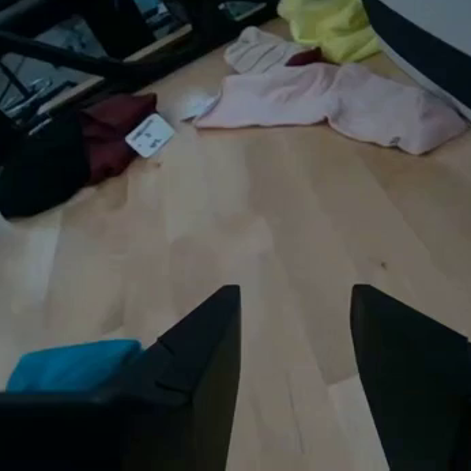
Q: If the left side of the image is trimmed away right up to the gripper, is the white label at (151, 135) removed?
1: no
2: yes
A: 2: yes
Q: Between the white label at (151, 135) and the image centre, which has the larger pixel x-coordinate, the centre or the object?
1: the centre
2: the object
A: 1: the centre
Q: Dragging the yellow garment at (327, 19) to the right in the image: away from the centre or toward the centre?
1: toward the centre
2: away from the centre
A: 2: away from the centre
